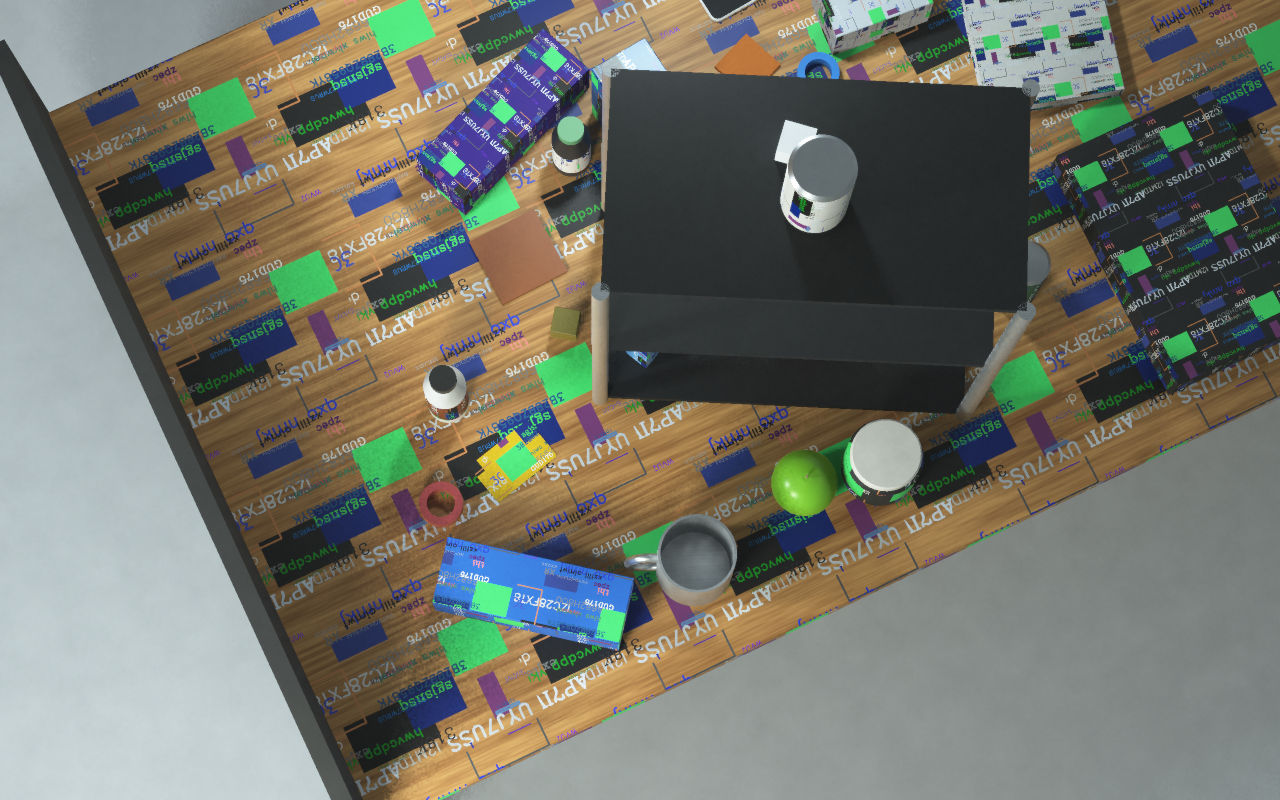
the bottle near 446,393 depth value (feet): 11
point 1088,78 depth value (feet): 11
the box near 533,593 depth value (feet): 11
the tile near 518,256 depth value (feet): 11
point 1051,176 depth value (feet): 11
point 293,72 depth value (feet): 11
